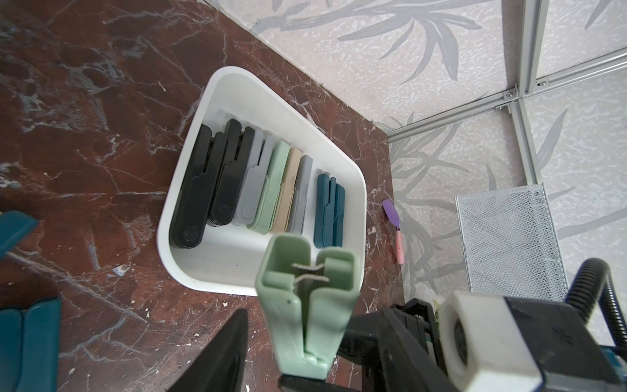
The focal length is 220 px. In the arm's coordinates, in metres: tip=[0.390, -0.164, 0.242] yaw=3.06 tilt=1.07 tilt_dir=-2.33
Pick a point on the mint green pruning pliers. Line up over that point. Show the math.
Mint green pruning pliers: pixel (306, 306)
Going straight down, the gripper lands at: (312, 319)
Error right in the picture ≈ -0.009 m
Error up in the picture ≈ 0.006 m
Picture right, in the arm's axes = (cos(yaw), sin(yaw)) = (cos(3.06), sin(3.06)) = (-0.997, 0.082)
Picture up, in the arm's axes = (-sin(yaw), cos(yaw)) = (-0.082, -0.997)
Move = error right × picture right + error up × picture up = -0.009 × (-0.997, 0.082) + 0.006 × (-0.082, -0.997) = (0.008, -0.007) m
Target = tip + move = (0.390, -0.164) + (0.008, -0.007) = (0.398, -0.171) m
Length of the move = √(0.008² + (-0.007)²) = 0.011 m
Lined up before the move (within 0.02 m)? 0.011 < 0.02, so yes
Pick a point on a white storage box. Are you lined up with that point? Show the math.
White storage box: pixel (165, 219)
Going straight down, the gripper lands at: (312, 319)
Error right in the picture ≈ -0.022 m
Error up in the picture ≈ 0.056 m
Picture right, in the arm's axes = (cos(yaw), sin(yaw)) = (cos(3.06), sin(3.06)) = (-0.997, 0.082)
Picture up, in the arm's axes = (-sin(yaw), cos(yaw)) = (-0.082, -0.997)
Move = error right × picture right + error up × picture up = -0.022 × (-0.997, 0.082) + 0.056 × (-0.082, -0.997) = (0.017, -0.058) m
Target = tip + move = (0.390, -0.164) + (0.017, -0.058) = (0.407, -0.222) m
Length of the move = √(0.017² + (-0.058)²) = 0.060 m
Lined up (within 0.02 m)? 0.060 ≥ 0.02, so no
